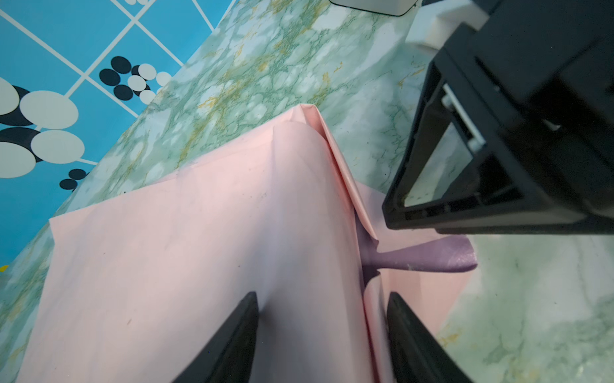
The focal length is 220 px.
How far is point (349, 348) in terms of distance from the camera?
0.262 feet

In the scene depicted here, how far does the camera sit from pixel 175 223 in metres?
0.154

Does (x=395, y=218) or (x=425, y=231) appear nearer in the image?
(x=395, y=218)

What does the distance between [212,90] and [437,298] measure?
13.30 inches

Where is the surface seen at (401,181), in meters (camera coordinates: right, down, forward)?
(0.051, -0.006, 0.115)

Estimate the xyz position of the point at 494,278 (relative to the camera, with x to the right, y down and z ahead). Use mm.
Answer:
(107, 46, 123)

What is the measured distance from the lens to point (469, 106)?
0.067m

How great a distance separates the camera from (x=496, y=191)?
0.211 feet

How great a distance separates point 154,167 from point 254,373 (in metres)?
0.301

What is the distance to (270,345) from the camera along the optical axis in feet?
0.301

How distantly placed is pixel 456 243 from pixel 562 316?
5.3 cm

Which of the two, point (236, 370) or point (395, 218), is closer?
point (236, 370)

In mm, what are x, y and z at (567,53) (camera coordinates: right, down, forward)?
(55, -27, 41)

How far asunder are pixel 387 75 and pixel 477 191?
164mm

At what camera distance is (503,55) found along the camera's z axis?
5.4 centimetres

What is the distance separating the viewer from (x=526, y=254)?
0.391 feet

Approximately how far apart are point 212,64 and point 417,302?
382 millimetres

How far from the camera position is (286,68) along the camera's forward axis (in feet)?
0.857

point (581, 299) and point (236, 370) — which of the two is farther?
point (581, 299)

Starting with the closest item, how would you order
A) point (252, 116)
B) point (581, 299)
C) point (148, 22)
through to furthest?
point (581, 299) → point (252, 116) → point (148, 22)

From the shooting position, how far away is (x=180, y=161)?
11.42 inches

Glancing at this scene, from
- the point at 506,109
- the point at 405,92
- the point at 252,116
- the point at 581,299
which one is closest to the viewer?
the point at 506,109

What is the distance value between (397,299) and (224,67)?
0.348m
